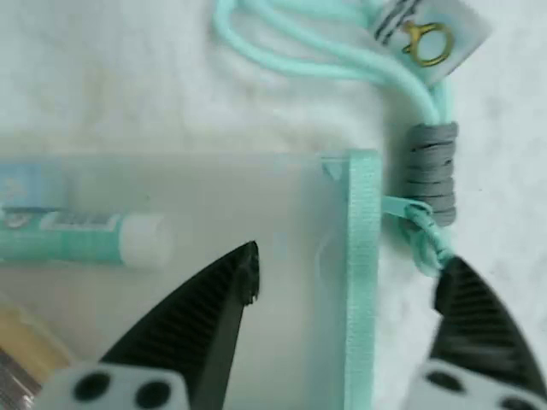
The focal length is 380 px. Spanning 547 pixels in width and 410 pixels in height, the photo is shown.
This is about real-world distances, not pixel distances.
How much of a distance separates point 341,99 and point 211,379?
13.2 centimetres

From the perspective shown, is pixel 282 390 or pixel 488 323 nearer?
pixel 488 323

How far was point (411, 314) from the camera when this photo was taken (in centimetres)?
18.9

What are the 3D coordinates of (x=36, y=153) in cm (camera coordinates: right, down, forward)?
(-12.1, -2.6, 19.0)

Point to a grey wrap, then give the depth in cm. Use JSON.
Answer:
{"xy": [431, 161], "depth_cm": 16.2}

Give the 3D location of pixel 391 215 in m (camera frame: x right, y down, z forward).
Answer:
(0.052, 0.005, 0.184)

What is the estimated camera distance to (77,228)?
169mm

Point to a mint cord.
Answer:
(325, 50)

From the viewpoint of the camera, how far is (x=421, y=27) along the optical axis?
161 millimetres

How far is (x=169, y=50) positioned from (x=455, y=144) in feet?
0.439

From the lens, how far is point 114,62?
17.8 cm

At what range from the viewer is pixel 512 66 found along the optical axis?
0.172m

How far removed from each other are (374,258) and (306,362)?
0.233ft

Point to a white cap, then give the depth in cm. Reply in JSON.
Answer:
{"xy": [144, 240], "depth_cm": 16.6}

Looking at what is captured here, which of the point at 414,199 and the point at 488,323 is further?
the point at 414,199

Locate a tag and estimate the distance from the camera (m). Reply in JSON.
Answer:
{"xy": [431, 34], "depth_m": 0.161}

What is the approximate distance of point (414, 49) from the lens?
16.3cm

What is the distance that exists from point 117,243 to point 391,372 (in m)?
0.144

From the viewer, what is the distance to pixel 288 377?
0.651 feet

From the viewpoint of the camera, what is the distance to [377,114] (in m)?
0.177
